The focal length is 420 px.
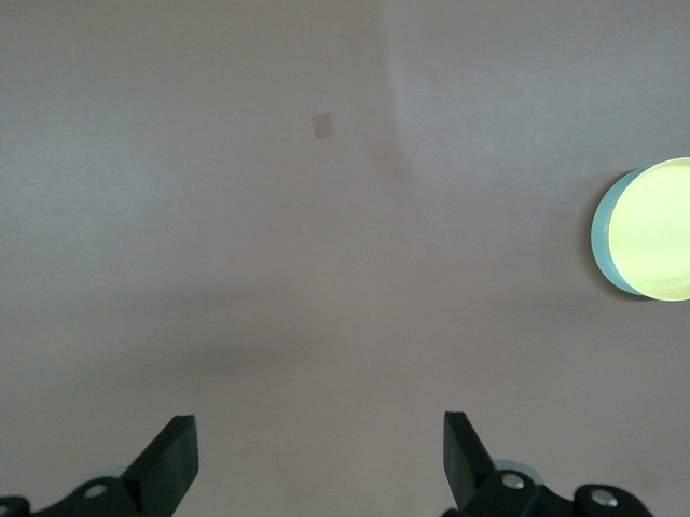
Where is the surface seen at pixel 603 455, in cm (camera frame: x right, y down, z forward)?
(38.1, 28.7, 61.9)

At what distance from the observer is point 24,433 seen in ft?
2.032

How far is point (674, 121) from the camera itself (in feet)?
1.795

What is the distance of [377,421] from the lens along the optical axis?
0.613m

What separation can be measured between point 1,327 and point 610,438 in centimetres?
90.4

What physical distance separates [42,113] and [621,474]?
970mm

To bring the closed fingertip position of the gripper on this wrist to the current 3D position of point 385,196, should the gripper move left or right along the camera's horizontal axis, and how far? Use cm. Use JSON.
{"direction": "right", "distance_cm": 6.0}

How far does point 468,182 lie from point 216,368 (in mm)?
441

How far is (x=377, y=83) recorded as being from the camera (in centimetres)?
54.2

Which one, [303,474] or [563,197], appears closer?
[563,197]

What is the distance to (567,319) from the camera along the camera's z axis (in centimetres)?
58.9

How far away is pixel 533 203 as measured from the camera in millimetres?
564

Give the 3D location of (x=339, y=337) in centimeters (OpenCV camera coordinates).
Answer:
(-1.3, 10.6, 59.4)

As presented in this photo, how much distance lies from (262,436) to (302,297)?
0.221 m

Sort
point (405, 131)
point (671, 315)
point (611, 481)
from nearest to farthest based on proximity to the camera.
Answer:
point (405, 131)
point (671, 315)
point (611, 481)

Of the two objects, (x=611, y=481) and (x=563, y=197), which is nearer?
(x=563, y=197)

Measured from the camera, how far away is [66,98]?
54.6cm

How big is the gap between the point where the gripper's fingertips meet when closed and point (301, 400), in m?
0.469

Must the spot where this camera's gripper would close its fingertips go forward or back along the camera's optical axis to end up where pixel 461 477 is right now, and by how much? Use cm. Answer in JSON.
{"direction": "back", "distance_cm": 4.0}

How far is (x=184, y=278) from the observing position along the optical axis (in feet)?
1.911

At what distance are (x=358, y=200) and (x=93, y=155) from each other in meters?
0.362

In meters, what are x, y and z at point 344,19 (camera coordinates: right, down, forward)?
(-0.005, -0.311, 0.530)

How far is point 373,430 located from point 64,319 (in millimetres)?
475

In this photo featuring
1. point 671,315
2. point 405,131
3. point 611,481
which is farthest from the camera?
point 611,481

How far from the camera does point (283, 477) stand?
0.628 metres

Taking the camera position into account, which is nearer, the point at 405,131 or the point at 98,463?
the point at 405,131

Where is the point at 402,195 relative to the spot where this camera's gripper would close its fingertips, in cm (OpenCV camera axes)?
(8.3, -15.3, 39.9)
